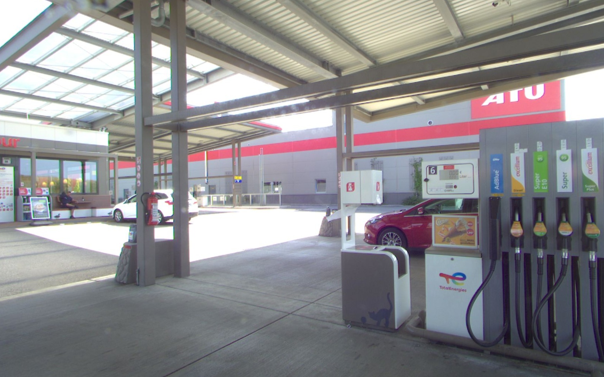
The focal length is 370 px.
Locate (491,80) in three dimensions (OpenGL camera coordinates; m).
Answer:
(1.94, 1.06, -3.81)

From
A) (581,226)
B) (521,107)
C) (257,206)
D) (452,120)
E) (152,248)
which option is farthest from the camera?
(257,206)

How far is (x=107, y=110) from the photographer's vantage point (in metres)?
17.3

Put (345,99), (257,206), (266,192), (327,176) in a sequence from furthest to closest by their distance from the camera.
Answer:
(266,192) > (327,176) > (257,206) > (345,99)

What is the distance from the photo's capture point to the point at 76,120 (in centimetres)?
1879

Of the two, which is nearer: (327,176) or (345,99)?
(345,99)

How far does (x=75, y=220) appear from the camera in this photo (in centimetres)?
1697

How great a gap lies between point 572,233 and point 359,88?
228cm

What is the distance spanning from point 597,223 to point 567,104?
90.0ft

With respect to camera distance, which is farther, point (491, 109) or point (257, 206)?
point (257, 206)

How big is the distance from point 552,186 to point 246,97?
11.1 feet

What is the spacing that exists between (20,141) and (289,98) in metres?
17.7

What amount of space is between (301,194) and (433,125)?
1354 centimetres

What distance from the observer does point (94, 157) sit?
19.5 meters

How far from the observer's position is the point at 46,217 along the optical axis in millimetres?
15733

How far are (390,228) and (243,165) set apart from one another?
32.7 m

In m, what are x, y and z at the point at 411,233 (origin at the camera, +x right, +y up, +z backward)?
(2.39, -0.94, -8.12)

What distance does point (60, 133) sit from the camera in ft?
59.5

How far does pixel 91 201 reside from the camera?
62.9 ft

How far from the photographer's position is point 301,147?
36.2 m

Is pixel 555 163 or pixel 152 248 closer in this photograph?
pixel 555 163

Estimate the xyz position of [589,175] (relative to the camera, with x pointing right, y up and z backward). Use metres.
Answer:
(2.30, 0.10, -3.00)

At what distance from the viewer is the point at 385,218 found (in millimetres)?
8518
